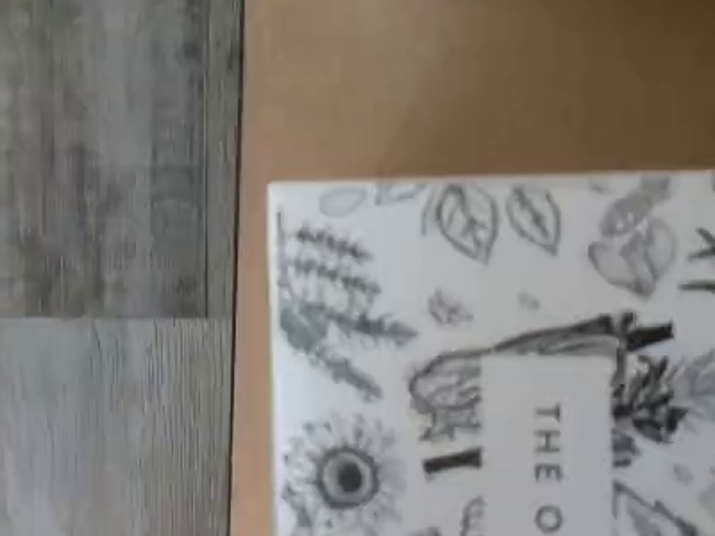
Find the depth of point (351, 483).
Answer:
Approximately 12.4 centimetres.
Which is farther out, point (215, 445) or the brown shelf board at (612, 65)?
Answer:
Point (215, 445).
What's the distance to point (503, 215) from the camera position?
Answer:
Approximately 12.6 centimetres.
how far away is point (671, 385) from the camera in this shot
Answer:
Approximately 12.3 centimetres.
